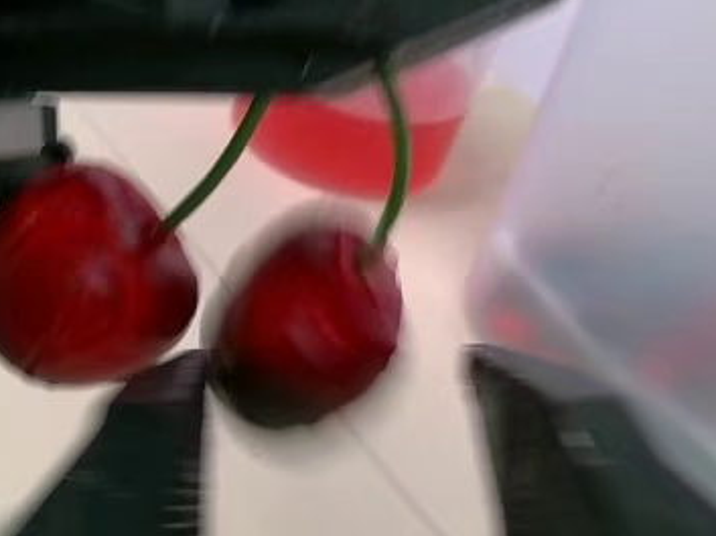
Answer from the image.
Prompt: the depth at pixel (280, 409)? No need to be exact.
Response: ~10 centimeters

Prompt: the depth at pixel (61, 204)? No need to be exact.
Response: ~9 centimeters

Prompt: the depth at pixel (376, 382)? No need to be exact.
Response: ~10 centimeters

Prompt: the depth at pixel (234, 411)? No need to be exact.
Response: ~10 centimeters

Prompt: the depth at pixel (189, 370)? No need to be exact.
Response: ~9 centimeters

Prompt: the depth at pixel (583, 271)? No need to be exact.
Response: ~40 centimeters

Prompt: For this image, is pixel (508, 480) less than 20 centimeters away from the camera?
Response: yes

